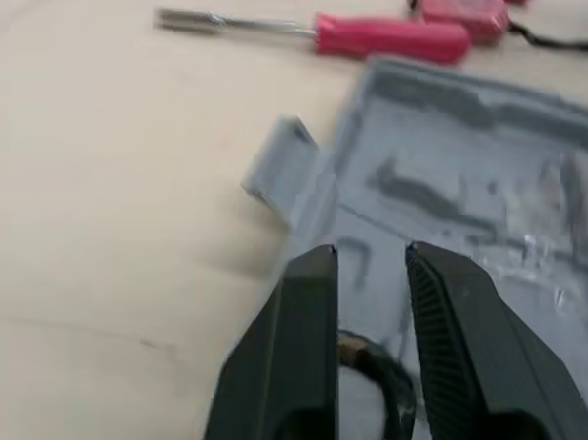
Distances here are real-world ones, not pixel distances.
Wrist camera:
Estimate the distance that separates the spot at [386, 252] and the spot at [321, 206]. About 2.8 cm.
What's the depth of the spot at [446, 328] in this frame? About 6.8 cm.
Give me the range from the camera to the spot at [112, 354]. About 16.4 cm.
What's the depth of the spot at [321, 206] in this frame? About 17.9 cm.
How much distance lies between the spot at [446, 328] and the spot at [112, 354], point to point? About 12.7 cm.
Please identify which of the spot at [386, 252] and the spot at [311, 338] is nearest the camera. The spot at [311, 338].
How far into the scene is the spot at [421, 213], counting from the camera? About 18.9 cm.
